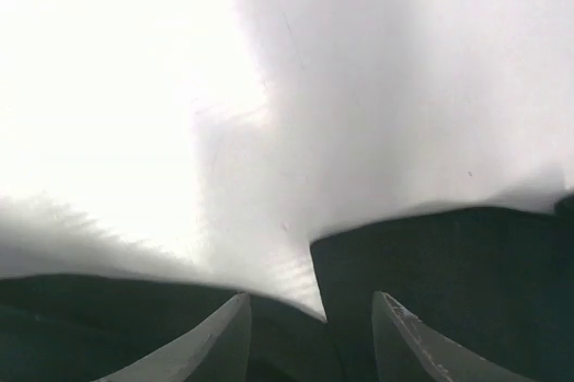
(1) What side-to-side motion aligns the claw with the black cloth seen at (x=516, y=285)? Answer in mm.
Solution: That's 91 mm right.
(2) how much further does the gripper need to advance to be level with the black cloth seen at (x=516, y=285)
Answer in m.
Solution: Estimated 0.027 m.
